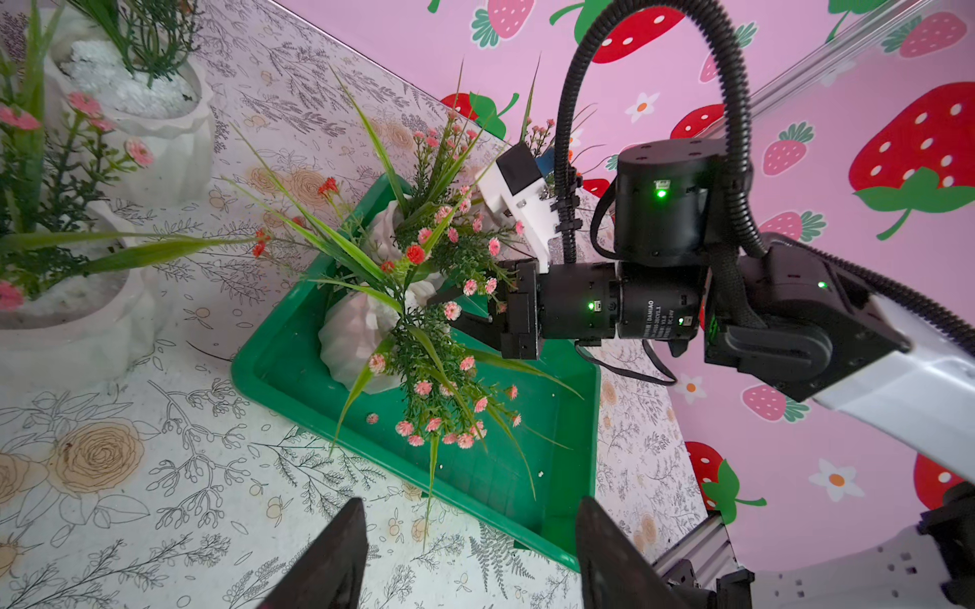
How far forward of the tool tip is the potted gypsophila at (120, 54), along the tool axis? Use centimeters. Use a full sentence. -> The forward offset of the potted gypsophila at (120, 54) from the gripper's fingertips along the gripper's axis is 20.7 cm.
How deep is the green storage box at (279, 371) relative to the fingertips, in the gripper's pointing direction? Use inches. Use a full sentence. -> Measured along the approach axis, the fingertips are short of the green storage box at (279, 371) by 6.6 in.
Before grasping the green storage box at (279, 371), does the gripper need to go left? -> Yep.
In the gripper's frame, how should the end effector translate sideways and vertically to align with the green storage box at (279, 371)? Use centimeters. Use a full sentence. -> To center the green storage box at (279, 371) on the tool axis, the gripper moves 16.1 cm to the left and 7.6 cm down.
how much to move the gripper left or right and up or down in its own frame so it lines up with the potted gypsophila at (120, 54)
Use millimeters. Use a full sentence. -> Aligning the claw with the potted gypsophila at (120, 54) in the gripper frame takes 230 mm to the left and 131 mm up.
